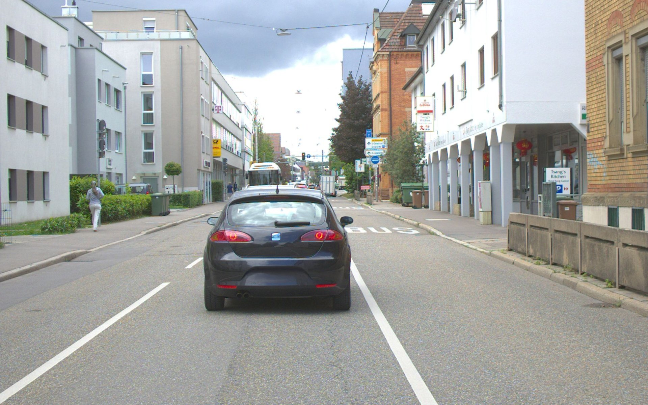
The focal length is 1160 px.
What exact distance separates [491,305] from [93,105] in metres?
54.7

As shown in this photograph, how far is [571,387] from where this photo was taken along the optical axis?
346 inches

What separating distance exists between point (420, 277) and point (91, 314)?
653cm

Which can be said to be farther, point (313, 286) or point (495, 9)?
point (495, 9)

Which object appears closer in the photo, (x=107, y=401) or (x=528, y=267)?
(x=107, y=401)

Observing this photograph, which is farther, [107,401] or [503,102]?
[503,102]

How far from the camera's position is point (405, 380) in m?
8.87

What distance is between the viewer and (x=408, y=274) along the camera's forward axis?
1943 cm

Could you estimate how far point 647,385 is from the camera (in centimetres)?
885

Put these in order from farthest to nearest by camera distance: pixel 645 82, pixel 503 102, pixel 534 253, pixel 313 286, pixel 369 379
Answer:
pixel 503 102 → pixel 534 253 → pixel 645 82 → pixel 313 286 → pixel 369 379

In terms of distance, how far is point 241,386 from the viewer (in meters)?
8.62

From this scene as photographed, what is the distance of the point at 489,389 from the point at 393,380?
76 centimetres

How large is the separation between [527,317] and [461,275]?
6.10m

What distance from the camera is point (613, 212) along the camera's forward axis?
22.5 m

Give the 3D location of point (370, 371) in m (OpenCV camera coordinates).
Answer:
(0.39, 1.39, 9.37)

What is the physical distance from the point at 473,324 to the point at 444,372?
3351mm

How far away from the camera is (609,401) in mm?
8222

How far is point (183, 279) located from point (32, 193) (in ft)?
105

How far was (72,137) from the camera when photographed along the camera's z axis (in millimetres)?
57228

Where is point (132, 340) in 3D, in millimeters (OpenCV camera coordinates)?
(-1870, 1397, 11418)

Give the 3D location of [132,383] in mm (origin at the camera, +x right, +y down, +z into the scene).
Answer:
(-1444, 1404, 8828)

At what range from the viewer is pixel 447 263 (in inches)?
873

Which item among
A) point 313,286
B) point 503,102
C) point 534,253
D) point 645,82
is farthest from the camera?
point 503,102
